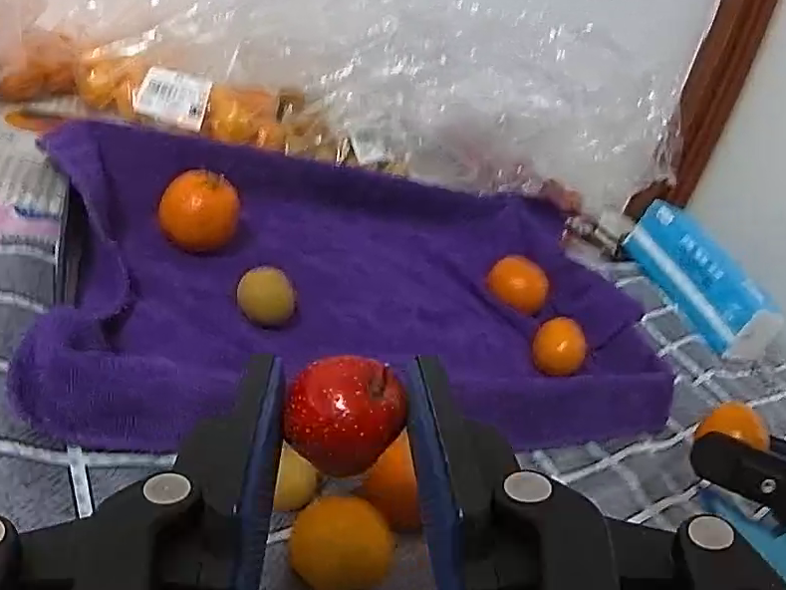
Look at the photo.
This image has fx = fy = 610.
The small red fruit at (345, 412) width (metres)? approximately 0.021 m
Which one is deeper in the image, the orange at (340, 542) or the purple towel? the purple towel
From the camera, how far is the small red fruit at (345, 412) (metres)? approximately 0.105 m
